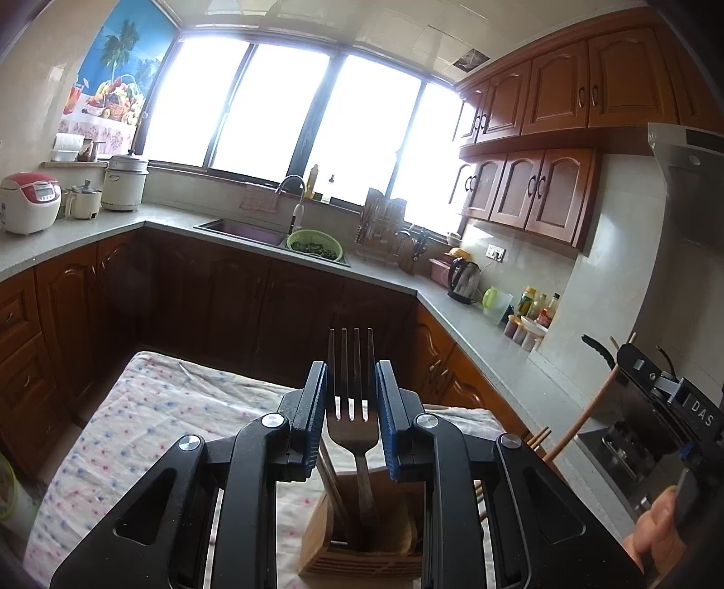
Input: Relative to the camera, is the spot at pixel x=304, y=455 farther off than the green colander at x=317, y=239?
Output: No
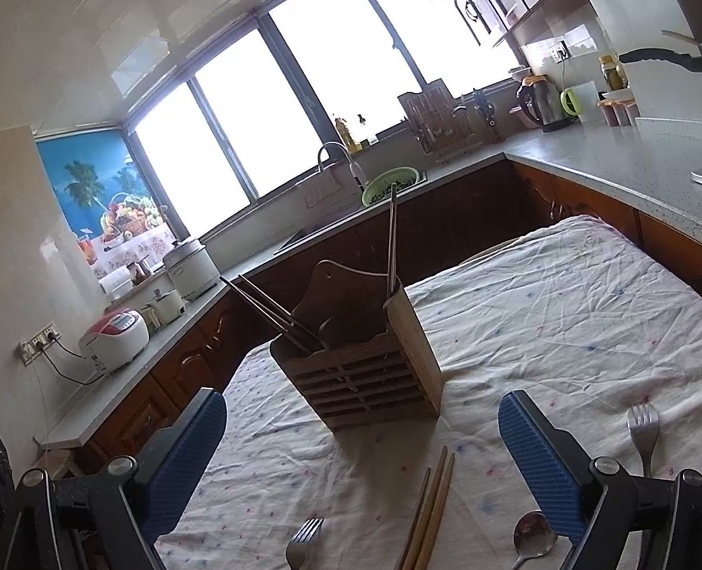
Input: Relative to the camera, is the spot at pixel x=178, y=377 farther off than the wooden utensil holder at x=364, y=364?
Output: Yes
